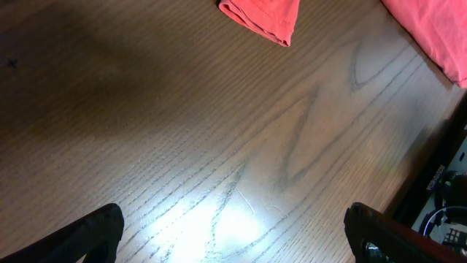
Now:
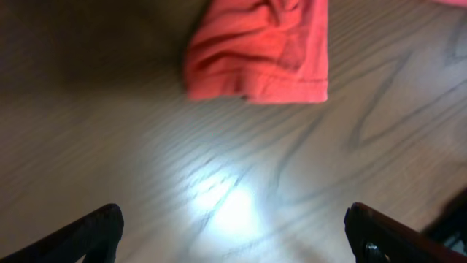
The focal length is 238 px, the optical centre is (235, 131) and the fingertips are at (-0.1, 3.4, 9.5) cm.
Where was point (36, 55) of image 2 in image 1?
out of view
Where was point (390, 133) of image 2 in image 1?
[317, 164]
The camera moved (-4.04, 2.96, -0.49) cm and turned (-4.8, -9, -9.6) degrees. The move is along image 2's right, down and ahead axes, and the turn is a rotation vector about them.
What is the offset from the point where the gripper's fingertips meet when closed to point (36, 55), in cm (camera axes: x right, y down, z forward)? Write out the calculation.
Same point in image 1: out of view, so can't triangulate
Depth ≈ 15.4 cm
Right of the camera = (x - centre x) × depth / focal length = (36 - 235) × 15.4 / 238 = -12.9 cm
Down from the camera = (y - centre y) × depth / focal length = (55 - 131) × 15.4 / 238 = -4.9 cm
Offset = (right, down, depth) - fingertips = (-12.9, -4.9, 15.4) - (-0.1, 3.4, 9.5) = (-12.8, -8.3, 5.9) cm
Would the fingertips close on that exact spot? no
